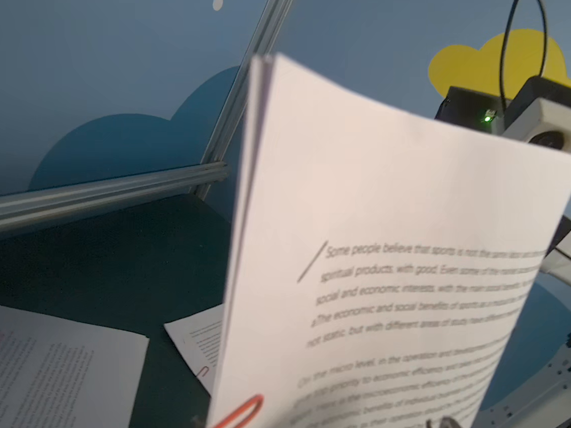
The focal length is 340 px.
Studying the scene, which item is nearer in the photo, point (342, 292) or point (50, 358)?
point (342, 292)

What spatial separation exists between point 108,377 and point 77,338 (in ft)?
0.22

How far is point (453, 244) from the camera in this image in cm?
10.6

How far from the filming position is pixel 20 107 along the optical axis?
0.46 metres

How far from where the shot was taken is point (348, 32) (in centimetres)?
70.9

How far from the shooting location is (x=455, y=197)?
0.10 m

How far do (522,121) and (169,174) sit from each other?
2.129ft

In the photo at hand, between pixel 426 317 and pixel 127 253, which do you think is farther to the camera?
pixel 127 253

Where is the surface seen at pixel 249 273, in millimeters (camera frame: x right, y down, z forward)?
(-7, 12, 74)

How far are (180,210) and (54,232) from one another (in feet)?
0.81

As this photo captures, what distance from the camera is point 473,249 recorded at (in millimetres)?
111

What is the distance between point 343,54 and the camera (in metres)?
0.72

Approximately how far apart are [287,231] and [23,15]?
18.75 inches

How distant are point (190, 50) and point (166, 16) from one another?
0.271 ft

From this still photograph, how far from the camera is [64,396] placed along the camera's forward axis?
0.41 m

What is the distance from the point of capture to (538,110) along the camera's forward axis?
0.575 ft

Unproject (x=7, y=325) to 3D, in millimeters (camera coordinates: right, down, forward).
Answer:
(-330, 126, 440)

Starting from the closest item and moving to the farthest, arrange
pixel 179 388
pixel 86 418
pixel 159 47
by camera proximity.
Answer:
pixel 86 418 → pixel 179 388 → pixel 159 47

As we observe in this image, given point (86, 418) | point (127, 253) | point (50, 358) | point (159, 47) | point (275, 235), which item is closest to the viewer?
point (275, 235)

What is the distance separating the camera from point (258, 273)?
75mm

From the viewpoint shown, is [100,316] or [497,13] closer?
[100,316]

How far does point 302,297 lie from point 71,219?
2.119 feet

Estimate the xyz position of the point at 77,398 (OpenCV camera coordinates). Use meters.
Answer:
(-0.239, 0.202, 0.412)
